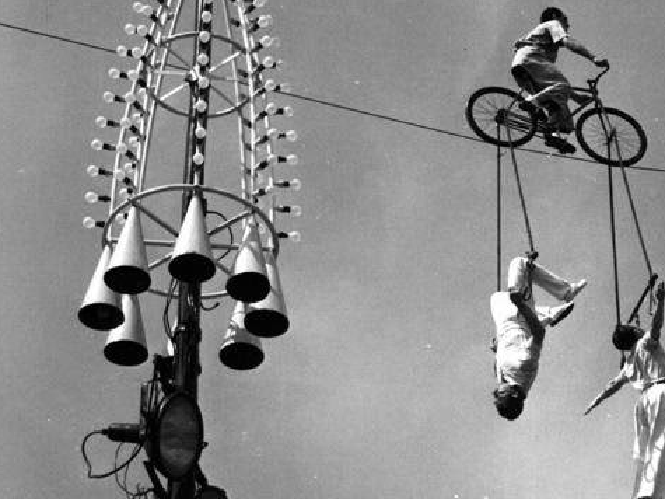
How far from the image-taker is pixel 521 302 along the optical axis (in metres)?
15.6

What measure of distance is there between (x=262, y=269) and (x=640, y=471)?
174 inches

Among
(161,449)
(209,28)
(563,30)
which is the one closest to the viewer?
(161,449)

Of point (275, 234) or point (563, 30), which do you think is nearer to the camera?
point (275, 234)

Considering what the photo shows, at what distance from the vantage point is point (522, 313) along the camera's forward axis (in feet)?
51.6

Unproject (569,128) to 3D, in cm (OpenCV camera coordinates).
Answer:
(256, -131, 1793)

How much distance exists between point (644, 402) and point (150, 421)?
5.26 meters

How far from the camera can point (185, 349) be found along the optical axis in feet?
42.5

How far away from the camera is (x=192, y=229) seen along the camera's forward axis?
12.9 metres

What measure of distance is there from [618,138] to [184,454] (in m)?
7.85

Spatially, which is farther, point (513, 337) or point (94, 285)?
point (513, 337)

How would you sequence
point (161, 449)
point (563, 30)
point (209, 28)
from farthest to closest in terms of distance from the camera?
point (563, 30)
point (209, 28)
point (161, 449)

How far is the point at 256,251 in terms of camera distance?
13073 mm

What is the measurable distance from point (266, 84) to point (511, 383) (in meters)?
3.76

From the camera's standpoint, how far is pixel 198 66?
557 inches

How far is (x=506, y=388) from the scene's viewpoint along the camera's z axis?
609 inches

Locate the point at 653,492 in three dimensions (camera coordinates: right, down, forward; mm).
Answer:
(2853, 2162, 14755)

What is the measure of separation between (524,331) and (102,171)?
4466mm

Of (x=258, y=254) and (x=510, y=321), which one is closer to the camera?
(x=258, y=254)

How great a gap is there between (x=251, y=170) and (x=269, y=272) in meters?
0.96

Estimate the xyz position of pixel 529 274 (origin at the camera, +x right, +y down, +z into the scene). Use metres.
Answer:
(1.89, 0.23, 15.89)

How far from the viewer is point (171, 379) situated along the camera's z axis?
41.9 feet

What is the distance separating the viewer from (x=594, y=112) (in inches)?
713
